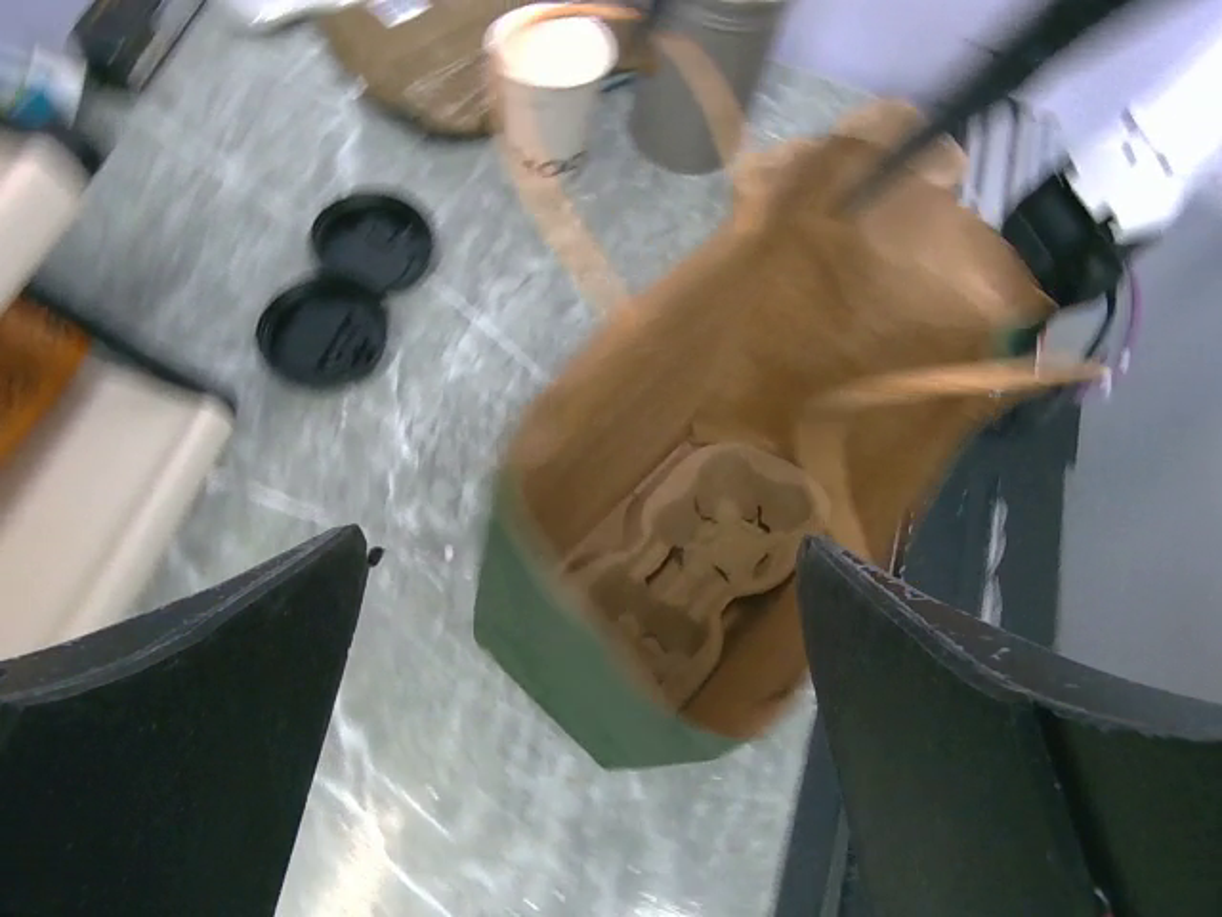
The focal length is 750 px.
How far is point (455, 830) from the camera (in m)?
0.417
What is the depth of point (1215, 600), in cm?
54.1
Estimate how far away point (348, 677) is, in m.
0.444
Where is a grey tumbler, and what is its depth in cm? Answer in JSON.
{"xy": [736, 29], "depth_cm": 53.8}
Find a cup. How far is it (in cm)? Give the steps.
Location: (548, 65)
Endpoints: (490, 71), (592, 103)
Size in the image = sqrt((592 - 490)^2 + (103 - 71)^2) = 107 px
Physical size: about 7.8 cm
Depth = focal length * physical size / size in the image = 750 * 7.8 / 107 = 54.7 cm
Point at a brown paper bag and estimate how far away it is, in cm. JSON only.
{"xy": [821, 339], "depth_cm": 37.0}
